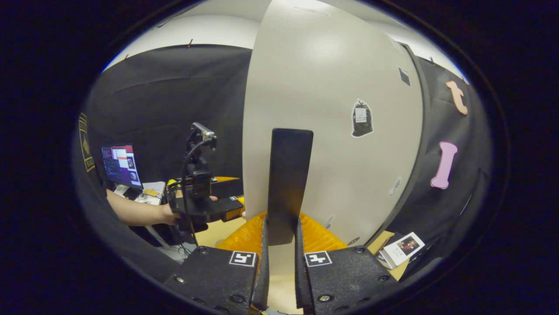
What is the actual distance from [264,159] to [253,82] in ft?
0.284

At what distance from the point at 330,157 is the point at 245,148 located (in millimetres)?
95

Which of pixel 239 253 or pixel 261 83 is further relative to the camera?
pixel 261 83

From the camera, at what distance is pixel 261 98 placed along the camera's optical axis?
118mm

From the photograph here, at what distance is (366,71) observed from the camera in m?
0.126

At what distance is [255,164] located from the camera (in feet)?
0.450

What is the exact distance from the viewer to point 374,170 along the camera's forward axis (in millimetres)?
171

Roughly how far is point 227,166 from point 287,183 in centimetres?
87.2

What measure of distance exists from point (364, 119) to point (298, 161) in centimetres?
11.4

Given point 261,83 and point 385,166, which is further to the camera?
point 385,166

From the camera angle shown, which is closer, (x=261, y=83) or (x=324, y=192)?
(x=261, y=83)

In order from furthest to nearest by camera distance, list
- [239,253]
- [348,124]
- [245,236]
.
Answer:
[348,124], [245,236], [239,253]

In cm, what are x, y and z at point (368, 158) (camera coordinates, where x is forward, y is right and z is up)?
(16.3, 12.0, 0.4)

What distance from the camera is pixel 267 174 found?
14.2 cm

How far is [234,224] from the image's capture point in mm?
534

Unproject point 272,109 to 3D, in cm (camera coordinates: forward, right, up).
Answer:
(12.3, -0.8, 5.5)

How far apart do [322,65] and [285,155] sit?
12.4 cm

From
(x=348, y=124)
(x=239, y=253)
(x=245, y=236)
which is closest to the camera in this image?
(x=239, y=253)

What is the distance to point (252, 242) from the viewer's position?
0.094 m

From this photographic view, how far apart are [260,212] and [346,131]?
0.487ft

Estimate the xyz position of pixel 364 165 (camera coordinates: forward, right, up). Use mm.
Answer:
(166, 114, -7)

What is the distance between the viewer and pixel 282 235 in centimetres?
13.7

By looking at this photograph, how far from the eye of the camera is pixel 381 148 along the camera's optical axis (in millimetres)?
163
